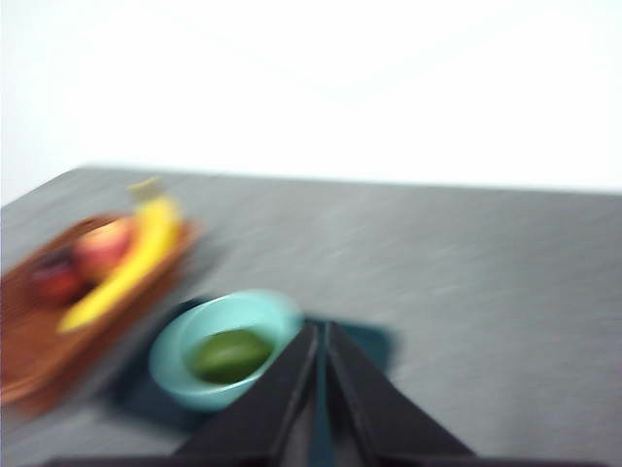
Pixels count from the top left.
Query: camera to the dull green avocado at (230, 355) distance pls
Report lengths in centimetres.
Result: 40 cm.
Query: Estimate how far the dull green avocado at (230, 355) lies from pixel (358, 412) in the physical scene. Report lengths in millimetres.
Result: 341 mm.
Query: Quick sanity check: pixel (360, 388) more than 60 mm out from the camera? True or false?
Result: True.
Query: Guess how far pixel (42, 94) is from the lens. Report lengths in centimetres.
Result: 93 cm.
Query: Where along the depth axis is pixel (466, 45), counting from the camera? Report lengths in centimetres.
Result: 62 cm.
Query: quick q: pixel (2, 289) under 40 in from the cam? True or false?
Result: True.
